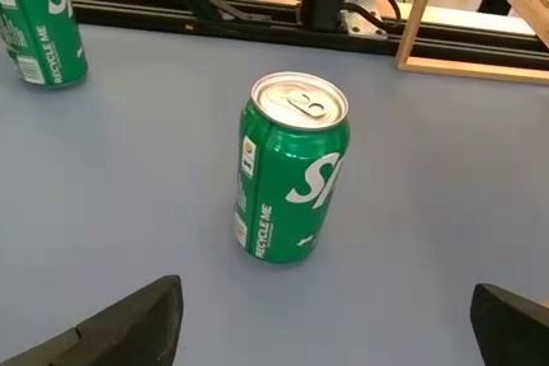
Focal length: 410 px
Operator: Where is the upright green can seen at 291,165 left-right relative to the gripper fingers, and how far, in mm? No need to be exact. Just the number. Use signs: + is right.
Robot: -11
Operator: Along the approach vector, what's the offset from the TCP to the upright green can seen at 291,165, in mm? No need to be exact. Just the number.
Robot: 129
